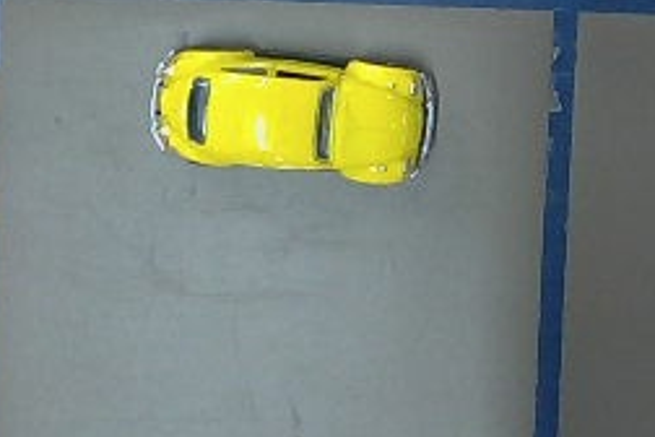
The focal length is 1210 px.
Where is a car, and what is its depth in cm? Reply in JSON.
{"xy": [300, 118], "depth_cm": 46.4}
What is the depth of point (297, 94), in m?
0.46
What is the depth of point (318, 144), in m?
0.47
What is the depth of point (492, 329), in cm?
50.5
